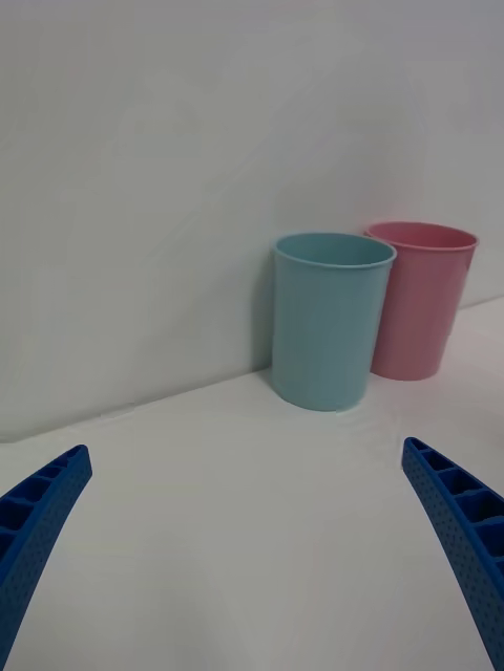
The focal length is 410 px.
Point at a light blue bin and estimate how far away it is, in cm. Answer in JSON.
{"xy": [328, 304], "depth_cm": 51.8}
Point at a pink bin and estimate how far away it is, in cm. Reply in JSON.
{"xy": [427, 278], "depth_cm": 58.7}
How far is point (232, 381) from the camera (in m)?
0.666
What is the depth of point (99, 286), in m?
0.518
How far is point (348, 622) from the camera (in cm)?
33.4
